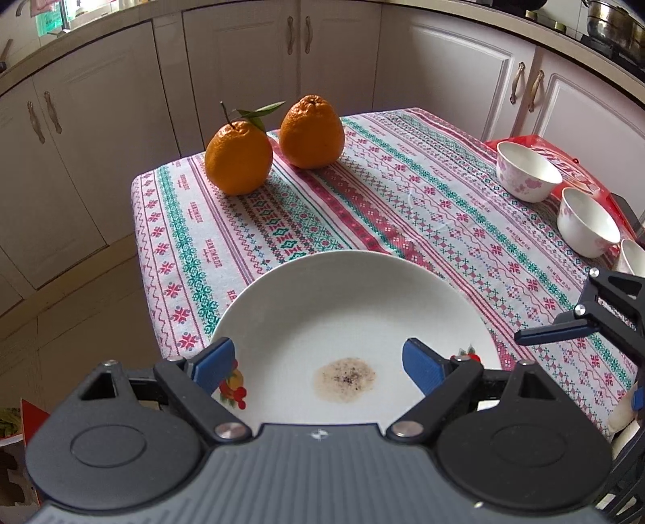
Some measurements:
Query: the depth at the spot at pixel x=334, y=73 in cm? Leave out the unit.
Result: 96
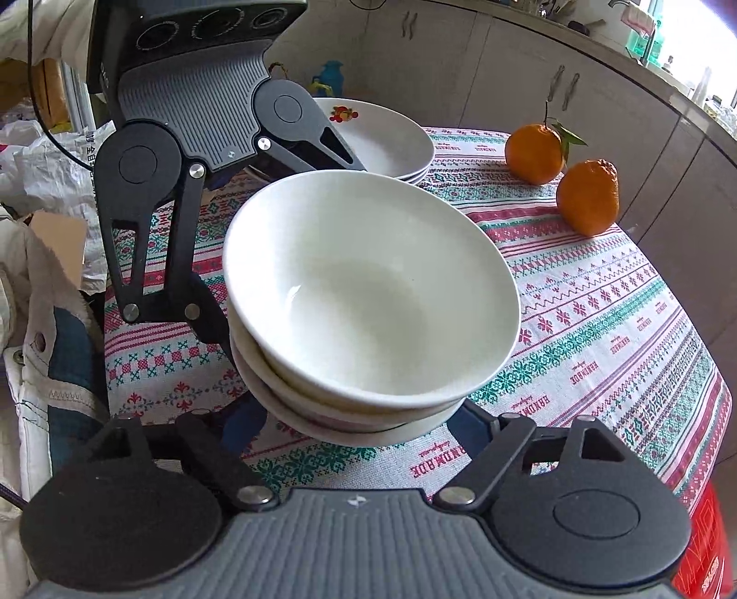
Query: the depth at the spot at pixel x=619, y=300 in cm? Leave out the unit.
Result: 28
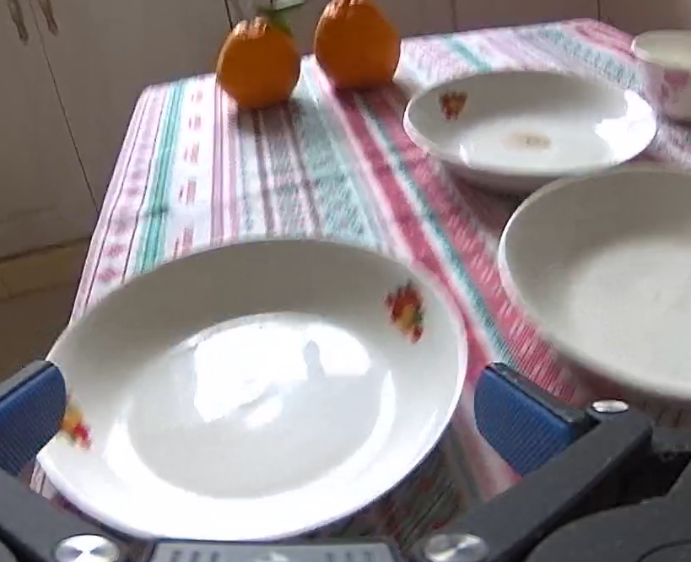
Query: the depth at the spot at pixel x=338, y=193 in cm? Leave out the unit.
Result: 42
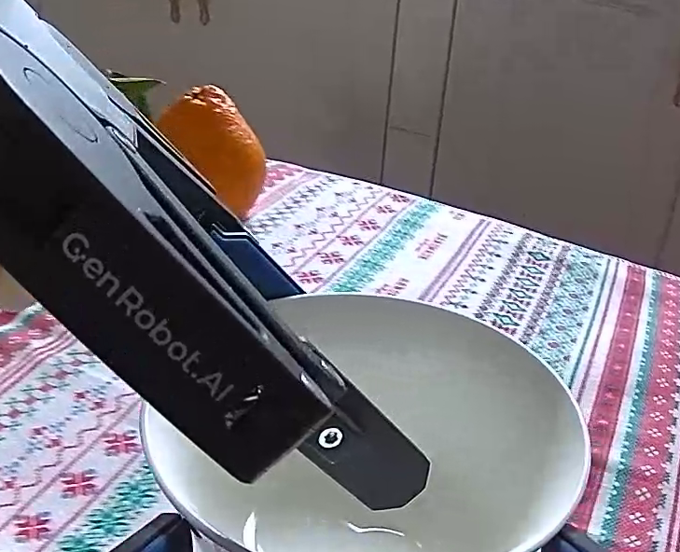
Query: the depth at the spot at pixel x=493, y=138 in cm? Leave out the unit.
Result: 104
